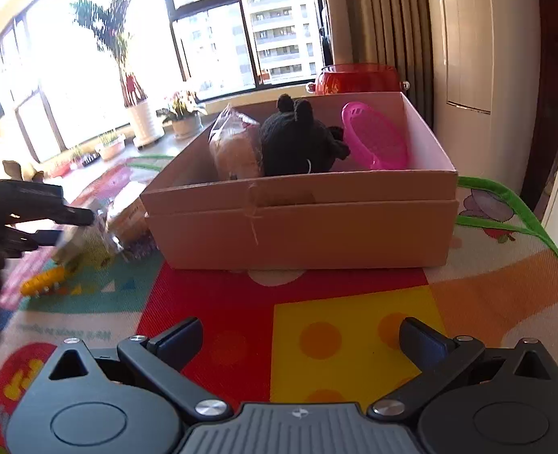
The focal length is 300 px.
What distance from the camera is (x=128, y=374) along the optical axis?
0.07 meters

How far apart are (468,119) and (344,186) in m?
0.77

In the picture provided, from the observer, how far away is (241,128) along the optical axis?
9.01 inches

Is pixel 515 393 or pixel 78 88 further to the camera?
pixel 78 88

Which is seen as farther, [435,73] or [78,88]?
[78,88]

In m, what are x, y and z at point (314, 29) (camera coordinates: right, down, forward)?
(0.280, -1.791, 2.290)

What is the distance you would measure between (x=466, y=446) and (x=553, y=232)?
792 millimetres

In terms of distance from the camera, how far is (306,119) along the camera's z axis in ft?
0.78

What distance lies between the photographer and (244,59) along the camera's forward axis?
2.52m

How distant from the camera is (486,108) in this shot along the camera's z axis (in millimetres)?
621

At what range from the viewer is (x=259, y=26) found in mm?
2313

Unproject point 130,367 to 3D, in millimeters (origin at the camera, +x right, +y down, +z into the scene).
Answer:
(-44, 39, 73)

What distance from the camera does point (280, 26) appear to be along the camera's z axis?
2.31m

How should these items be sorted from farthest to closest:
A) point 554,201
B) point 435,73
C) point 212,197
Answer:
point 435,73 > point 554,201 > point 212,197

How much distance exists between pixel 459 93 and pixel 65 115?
3820mm

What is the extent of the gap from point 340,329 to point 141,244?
189mm

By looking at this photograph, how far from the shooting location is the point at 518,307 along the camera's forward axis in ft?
0.43

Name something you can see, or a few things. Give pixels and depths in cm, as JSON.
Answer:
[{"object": "black plush", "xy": [301, 141], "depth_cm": 23.5}, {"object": "cardboard box", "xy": [305, 222], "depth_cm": 16.9}, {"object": "pink basket", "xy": [375, 137], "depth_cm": 25.9}, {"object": "mat", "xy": [353, 331], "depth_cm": 15.2}, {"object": "yellow toy", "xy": [44, 282], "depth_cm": 23.1}, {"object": "bagged bun", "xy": [234, 145], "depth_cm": 22.1}]
